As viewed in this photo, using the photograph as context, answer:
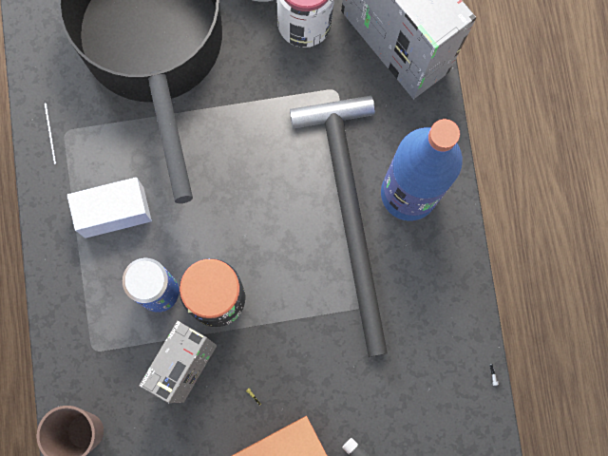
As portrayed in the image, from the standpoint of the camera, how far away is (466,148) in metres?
1.330

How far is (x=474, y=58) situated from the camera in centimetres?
210.9

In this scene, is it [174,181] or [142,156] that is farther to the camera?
[142,156]

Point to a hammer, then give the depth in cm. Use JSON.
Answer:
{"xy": [350, 204], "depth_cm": 128.7}

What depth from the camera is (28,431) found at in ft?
6.440

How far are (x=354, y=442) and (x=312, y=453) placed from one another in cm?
6.0

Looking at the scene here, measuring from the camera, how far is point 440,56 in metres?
1.206

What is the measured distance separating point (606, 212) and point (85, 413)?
1289 mm

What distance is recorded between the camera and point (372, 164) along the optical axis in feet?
4.343

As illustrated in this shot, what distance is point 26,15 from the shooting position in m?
1.350

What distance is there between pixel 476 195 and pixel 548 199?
792mm

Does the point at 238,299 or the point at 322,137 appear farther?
the point at 322,137

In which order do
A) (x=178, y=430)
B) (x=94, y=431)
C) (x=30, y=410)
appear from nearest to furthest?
(x=94, y=431) → (x=178, y=430) → (x=30, y=410)

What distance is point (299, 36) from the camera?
1.305 meters

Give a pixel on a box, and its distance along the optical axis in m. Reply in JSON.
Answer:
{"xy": [178, 364], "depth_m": 1.107}

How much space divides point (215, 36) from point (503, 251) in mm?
977

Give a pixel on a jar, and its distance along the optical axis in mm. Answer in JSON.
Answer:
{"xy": [212, 293], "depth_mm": 1168}

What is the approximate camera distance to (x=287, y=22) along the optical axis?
4.186ft

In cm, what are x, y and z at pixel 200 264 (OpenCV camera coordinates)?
(-12.2, 4.3, 117.3)

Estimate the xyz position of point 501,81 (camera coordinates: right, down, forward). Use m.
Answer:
(0.418, -0.311, 2.102)

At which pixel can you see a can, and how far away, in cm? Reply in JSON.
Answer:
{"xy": [150, 285], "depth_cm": 115.6}
